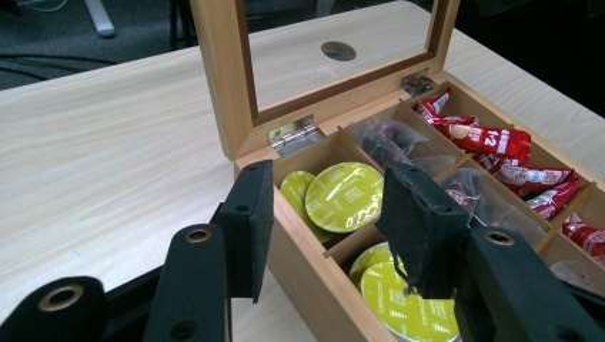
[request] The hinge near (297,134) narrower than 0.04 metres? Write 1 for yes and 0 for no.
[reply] 1
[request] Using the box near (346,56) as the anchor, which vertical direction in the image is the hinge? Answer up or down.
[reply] down
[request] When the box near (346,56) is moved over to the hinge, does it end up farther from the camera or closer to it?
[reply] closer
